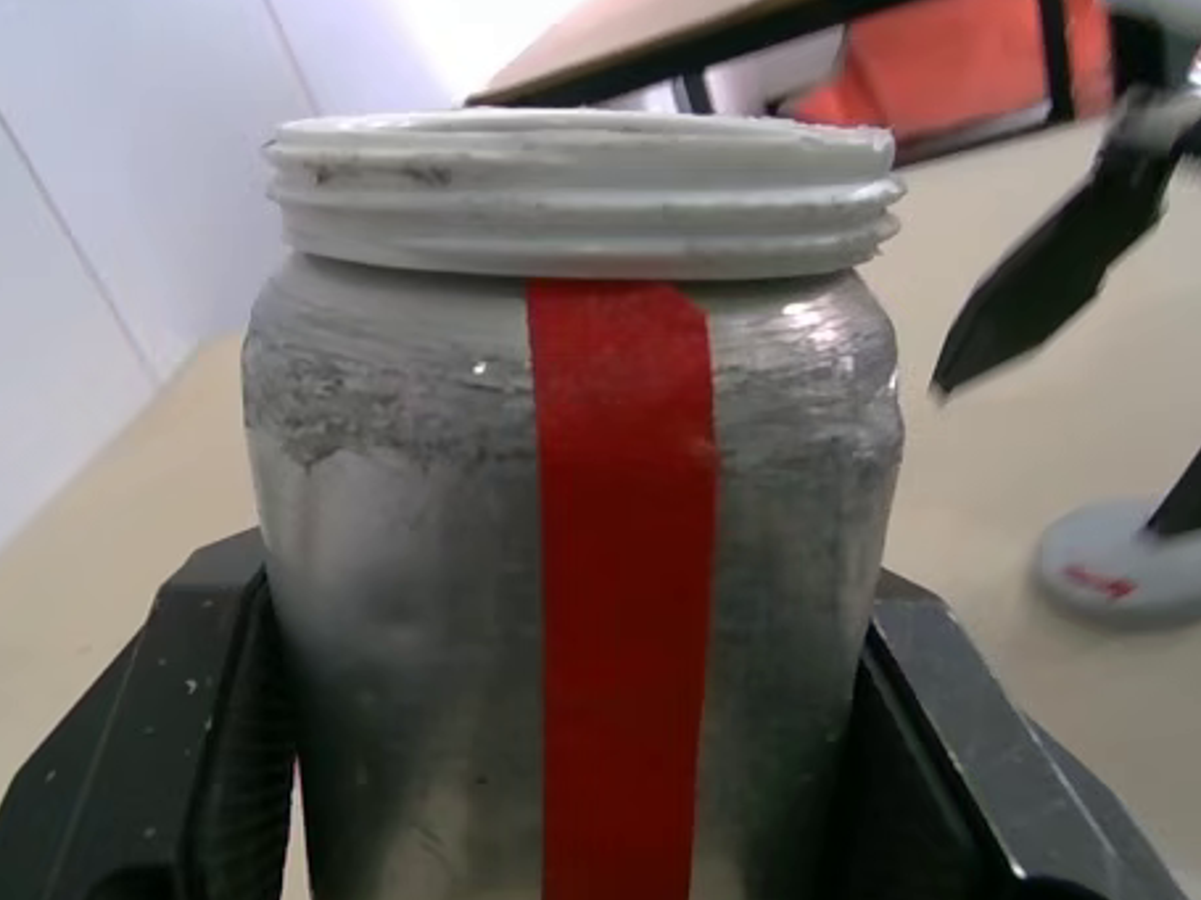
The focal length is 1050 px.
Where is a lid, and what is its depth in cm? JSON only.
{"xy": [460, 191], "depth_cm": 5.9}
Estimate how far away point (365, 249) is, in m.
0.063
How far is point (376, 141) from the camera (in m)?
0.061
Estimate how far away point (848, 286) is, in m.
0.067
